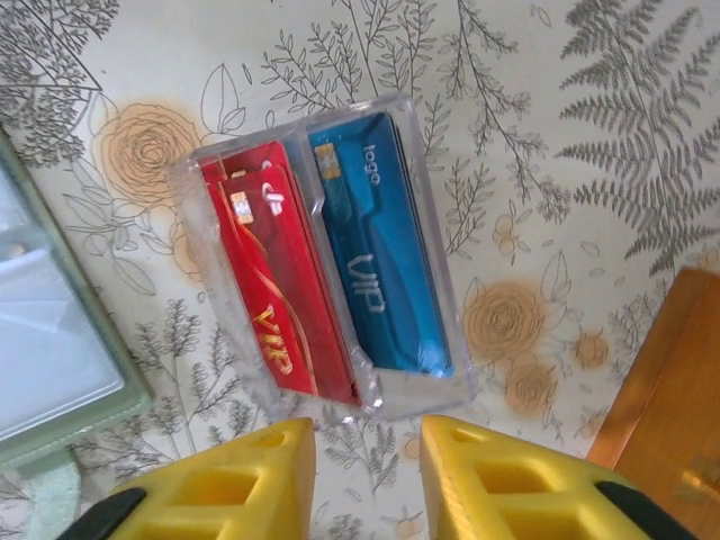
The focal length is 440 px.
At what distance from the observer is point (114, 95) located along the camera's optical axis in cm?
16.4

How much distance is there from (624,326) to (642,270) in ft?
0.102

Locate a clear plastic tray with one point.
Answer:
(388,399)

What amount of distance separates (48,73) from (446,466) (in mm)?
186

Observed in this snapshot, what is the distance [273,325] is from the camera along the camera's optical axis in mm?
167

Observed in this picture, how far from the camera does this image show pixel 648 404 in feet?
0.743

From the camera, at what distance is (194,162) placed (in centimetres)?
16.7

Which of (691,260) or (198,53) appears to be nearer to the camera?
(198,53)

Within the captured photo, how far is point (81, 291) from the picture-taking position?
0.171m

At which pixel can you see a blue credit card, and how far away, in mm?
(378, 259), 147 mm

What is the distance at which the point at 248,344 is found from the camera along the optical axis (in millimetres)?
192

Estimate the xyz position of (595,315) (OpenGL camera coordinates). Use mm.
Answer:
(121, -24, -228)

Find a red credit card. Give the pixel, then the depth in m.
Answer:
[269, 298], 0.162 m

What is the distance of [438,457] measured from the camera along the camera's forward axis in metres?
0.074

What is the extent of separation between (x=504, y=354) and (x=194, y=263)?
0.154 metres

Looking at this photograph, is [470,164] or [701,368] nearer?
[470,164]

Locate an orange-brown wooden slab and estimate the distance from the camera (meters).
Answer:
[665,384], 0.225 meters

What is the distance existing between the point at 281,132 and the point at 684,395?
0.793 ft

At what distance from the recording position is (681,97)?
0.212m

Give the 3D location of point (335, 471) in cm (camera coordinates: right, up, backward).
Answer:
(-1.4, -10.0, -21.5)

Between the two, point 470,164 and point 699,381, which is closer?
point 470,164
